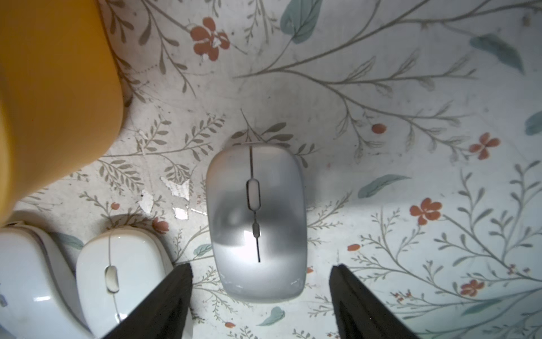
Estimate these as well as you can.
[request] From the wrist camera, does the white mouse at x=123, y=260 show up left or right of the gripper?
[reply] Left
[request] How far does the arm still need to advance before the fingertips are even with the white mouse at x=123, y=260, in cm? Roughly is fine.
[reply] 2 cm
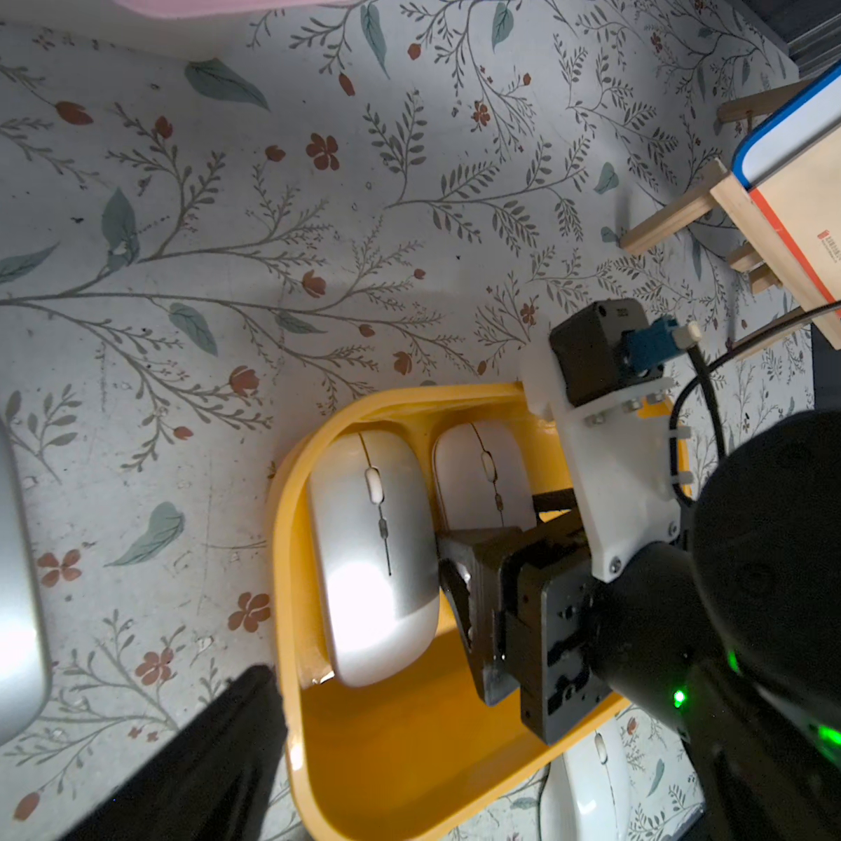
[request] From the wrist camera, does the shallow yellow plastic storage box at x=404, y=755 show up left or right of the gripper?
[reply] Left
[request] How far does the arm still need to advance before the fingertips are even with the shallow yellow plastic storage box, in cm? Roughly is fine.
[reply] 6 cm
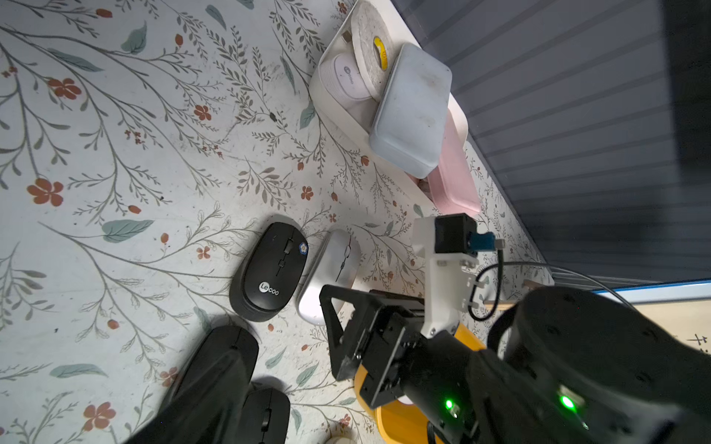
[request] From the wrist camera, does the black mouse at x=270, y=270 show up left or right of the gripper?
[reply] Left
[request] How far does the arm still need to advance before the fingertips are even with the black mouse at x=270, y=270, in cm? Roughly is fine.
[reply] 13 cm
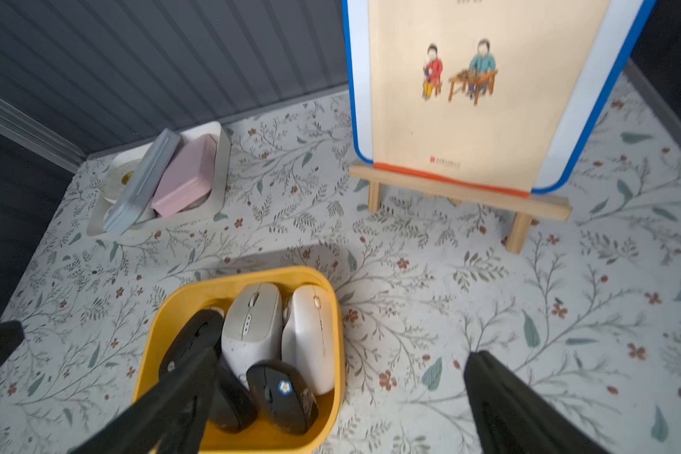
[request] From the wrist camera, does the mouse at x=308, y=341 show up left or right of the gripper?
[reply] Left
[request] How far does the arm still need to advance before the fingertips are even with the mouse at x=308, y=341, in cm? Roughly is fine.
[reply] 14 cm
